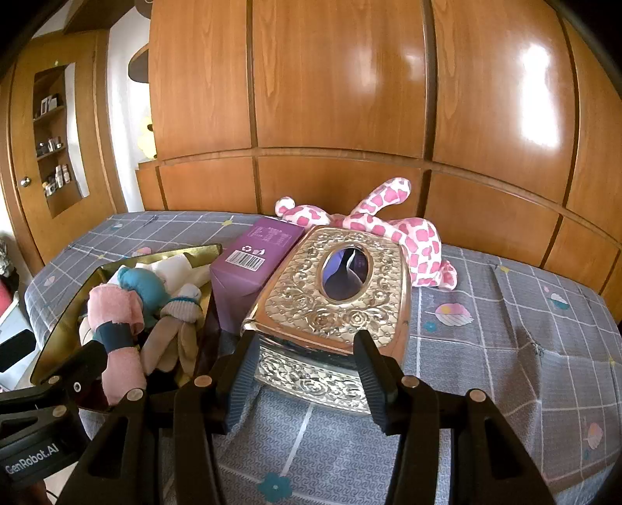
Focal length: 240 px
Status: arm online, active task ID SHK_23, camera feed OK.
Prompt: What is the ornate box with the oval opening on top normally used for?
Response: It holds tissues and lets you pull them out one at a time.

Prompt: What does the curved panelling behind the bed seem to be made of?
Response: Glossy, polished wood

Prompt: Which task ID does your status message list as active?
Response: SHK_23

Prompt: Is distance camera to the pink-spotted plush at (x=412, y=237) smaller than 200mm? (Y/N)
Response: N

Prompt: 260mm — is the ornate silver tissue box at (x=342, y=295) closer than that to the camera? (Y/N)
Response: Y

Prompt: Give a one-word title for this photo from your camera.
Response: Bedroom

